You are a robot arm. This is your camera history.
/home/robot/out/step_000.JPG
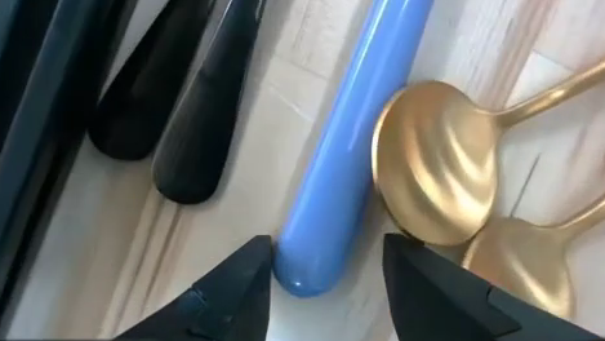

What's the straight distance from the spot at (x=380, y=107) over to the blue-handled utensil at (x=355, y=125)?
7 millimeters.
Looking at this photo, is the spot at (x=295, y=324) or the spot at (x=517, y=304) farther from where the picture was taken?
The spot at (x=295, y=324).
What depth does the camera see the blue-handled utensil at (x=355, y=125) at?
96 millimeters.
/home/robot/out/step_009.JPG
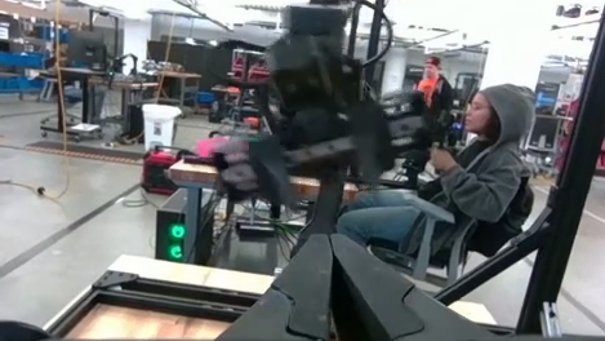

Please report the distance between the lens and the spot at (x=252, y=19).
5087 millimeters.
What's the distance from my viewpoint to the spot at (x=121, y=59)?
5168 millimeters.
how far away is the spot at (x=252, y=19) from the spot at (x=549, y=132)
3943 millimeters.
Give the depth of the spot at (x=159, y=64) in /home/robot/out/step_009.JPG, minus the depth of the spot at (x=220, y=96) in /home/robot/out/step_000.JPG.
5169 millimeters.
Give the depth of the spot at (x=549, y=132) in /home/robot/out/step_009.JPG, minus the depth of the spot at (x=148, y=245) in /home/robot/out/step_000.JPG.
5156 millimeters.
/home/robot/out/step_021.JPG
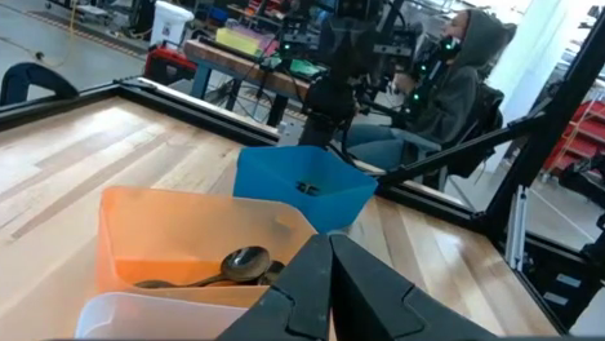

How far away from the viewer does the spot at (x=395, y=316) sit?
64 millimeters.
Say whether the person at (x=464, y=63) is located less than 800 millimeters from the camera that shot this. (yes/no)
No.
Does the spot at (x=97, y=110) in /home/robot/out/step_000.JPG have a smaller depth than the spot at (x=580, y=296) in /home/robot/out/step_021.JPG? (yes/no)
Yes.
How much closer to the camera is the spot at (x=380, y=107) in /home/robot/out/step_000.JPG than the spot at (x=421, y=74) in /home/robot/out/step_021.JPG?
1815 millimeters.
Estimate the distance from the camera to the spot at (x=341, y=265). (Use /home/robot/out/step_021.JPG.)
86 millimeters.
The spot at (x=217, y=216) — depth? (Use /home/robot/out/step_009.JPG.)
2762 millimeters.
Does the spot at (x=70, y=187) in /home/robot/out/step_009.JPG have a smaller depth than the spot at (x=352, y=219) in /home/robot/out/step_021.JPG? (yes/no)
No.
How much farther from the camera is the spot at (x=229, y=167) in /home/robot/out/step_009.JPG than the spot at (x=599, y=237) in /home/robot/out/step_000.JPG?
252 millimeters.
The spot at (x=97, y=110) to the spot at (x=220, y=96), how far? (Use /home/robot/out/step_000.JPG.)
29 millimeters.
